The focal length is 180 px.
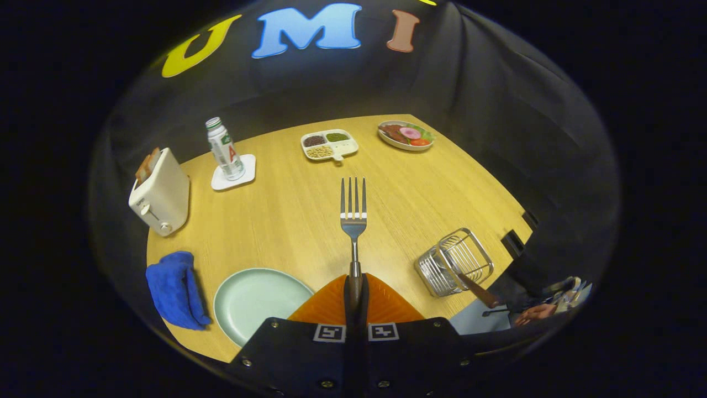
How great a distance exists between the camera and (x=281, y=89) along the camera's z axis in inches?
17.47

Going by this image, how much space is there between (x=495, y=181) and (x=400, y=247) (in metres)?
0.44

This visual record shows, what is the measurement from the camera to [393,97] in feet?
2.15

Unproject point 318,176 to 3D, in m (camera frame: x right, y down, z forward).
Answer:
(-0.095, -0.084, 0.430)

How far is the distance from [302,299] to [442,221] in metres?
0.32

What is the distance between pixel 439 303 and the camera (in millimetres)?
240

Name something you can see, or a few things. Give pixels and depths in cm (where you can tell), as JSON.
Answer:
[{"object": "fork", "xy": [353, 218]}, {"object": "white coaster", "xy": [247, 171], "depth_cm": 40.8}, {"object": "wooden table", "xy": [287, 210], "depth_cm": 35.5}]

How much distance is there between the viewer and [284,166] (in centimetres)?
44.9

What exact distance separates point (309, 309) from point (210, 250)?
32.9cm

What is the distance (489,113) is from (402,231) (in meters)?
0.75

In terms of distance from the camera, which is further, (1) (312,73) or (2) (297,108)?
(2) (297,108)

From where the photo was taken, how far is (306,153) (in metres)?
0.47

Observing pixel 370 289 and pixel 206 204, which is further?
pixel 206 204

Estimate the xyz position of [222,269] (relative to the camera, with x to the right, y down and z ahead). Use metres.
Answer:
(-0.252, 0.135, 0.248)

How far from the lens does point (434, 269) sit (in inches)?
9.74

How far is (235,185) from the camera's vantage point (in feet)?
1.24

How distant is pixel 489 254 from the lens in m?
0.30

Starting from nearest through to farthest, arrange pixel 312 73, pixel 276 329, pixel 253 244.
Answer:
pixel 276 329, pixel 253 244, pixel 312 73
